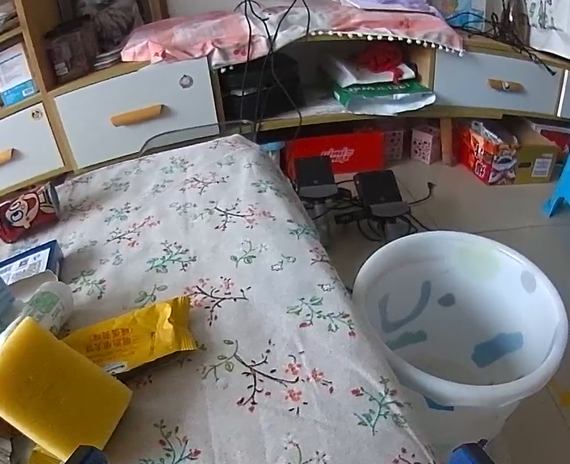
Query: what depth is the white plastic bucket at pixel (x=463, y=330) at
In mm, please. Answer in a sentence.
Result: Looking through the camera, the white plastic bucket at pixel (x=463, y=330) is about 423 mm away.
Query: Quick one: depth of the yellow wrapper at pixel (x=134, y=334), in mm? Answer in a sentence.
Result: From the lens, the yellow wrapper at pixel (x=134, y=334) is about 271 mm away.
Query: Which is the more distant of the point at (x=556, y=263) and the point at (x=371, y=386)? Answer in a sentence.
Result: Between the point at (x=371, y=386) and the point at (x=556, y=263), the one that lies farther from the camera is the point at (x=556, y=263).
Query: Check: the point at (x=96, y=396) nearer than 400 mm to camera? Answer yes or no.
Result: Yes
